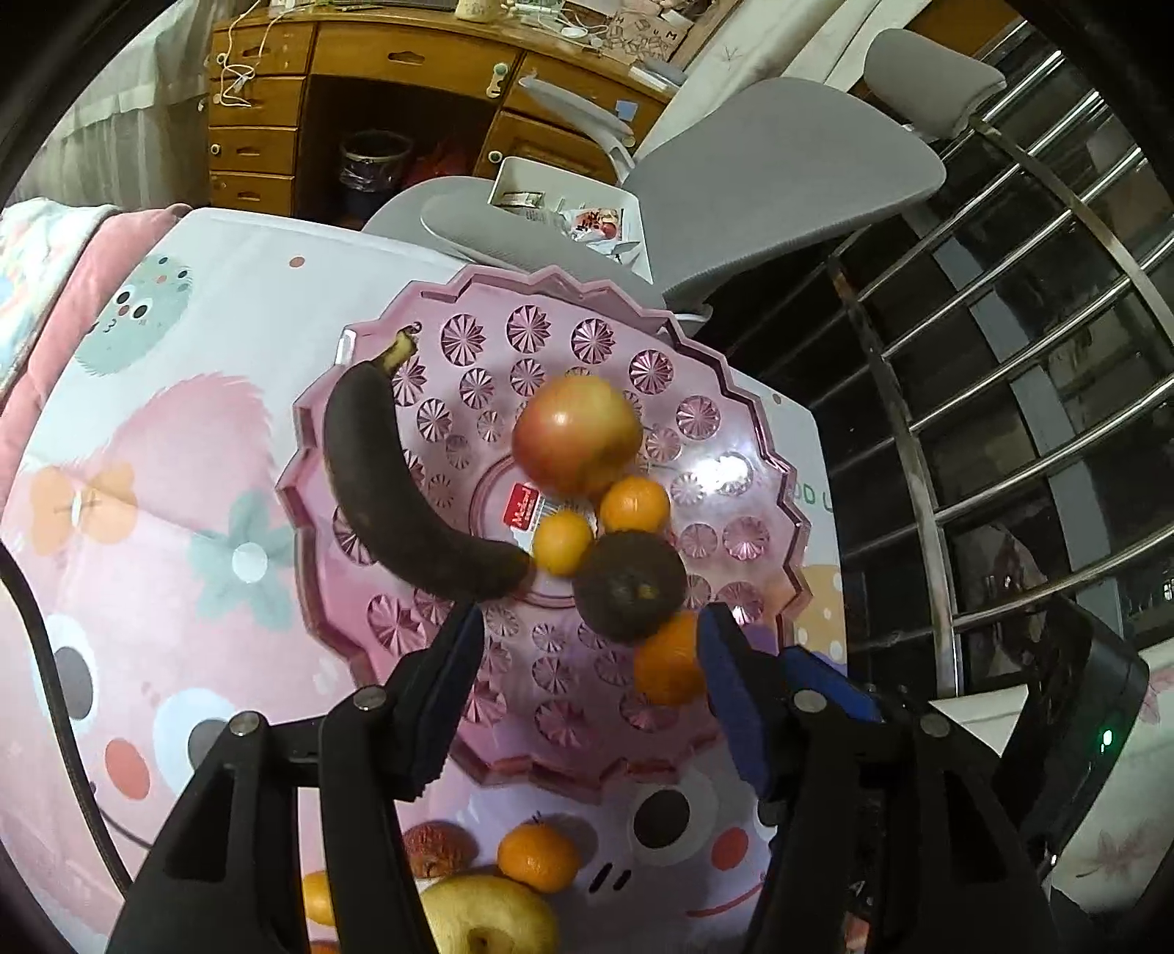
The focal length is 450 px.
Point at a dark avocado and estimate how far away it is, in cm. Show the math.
Pixel: (629, 581)
Endpoints: (587, 625), (668, 544)
Apparent size = √((668 - 587)² + (625 - 544)²) = 115 px
True size ≈ 5.1 cm
Distance = focal length × true size / apparent size = 450 × 5.1 / 115 = 20.0 cm
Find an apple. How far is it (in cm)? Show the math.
Pixel: (577, 435)
Endpoints: (532, 480), (620, 392)
Apparent size = √((620 - 532)² + (480 - 392)²) = 124 px
True size ≈ 6.5 cm
Distance = focal length × true size / apparent size = 450 × 6.5 / 124 = 23.6 cm
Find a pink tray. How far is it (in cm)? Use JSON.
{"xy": [556, 713], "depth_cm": 18.0}
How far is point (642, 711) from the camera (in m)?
0.19
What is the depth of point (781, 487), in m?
0.27
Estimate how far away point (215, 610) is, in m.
0.17
